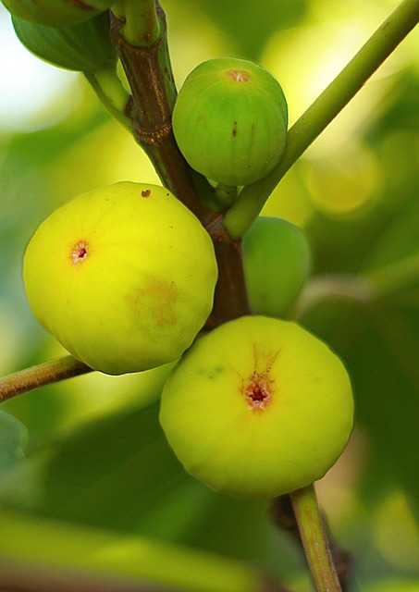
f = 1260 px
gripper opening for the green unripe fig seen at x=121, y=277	4.5cm
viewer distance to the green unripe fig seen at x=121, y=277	29.1cm
